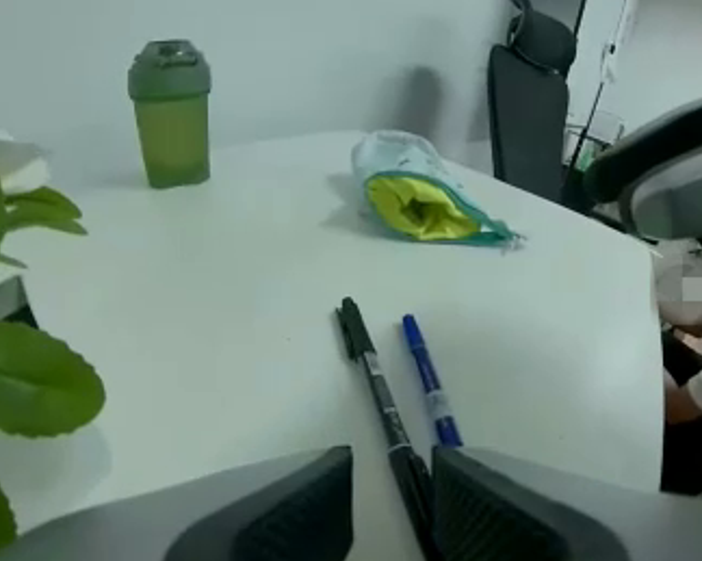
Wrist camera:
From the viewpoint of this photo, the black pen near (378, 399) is 147mm away.
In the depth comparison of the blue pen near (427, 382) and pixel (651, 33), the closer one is the blue pen near (427, 382).
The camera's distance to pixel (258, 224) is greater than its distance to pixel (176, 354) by 125mm.
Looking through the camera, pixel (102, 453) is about 116mm away.
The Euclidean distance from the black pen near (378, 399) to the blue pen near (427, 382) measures 28mm.
